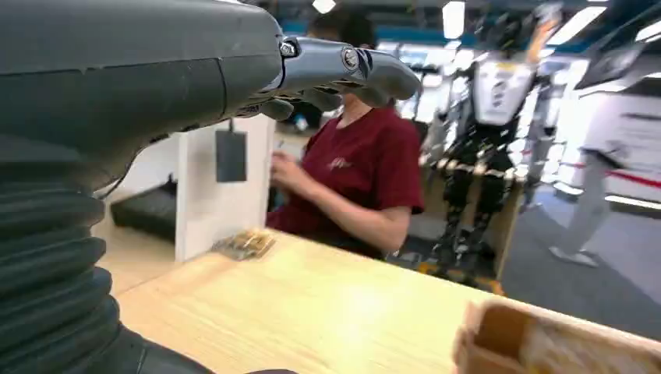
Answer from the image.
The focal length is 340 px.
Input: Estimate depth: the point at x=582, y=235. Use millimetres. Tell me briefly.
Output: Maybe 2727 millimetres.
Input: Between the point at x=211, y=188 and the point at x=191, y=162, how far is it? Use millimetres. Tell me briefly.
Output: About 60 millimetres.
Input: What's the distance from my viewpoint to the point at x=238, y=312? Use millimetres. Answer in a sentence.
Output: It's 381 millimetres away.
Input: Estimate the distance between the camera and the point at x=191, y=162. Use millimetres. Tell me briefly.
Output: Roughly 461 millimetres from the viewpoint.
